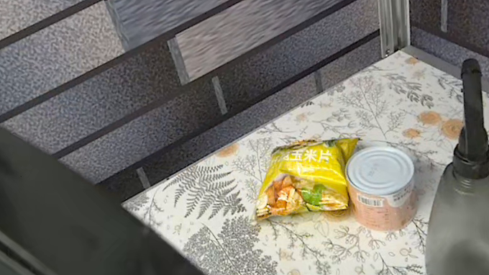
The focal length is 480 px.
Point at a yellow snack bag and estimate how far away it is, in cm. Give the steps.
Location: (304, 184)
Opposite edges: (303, 141), (310, 209)
Size in the image = √((310 - 303)² + (209 - 141)²) = 68 px
True size ≈ 9.0 cm
Depth = focal length · true size / size in the image = 480 · 9.0 / 68 = 63.5 cm
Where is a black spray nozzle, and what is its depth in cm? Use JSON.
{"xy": [472, 160], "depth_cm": 41.1}
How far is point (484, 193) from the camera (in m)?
0.418
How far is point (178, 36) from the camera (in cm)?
73.2
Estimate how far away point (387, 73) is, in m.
0.791
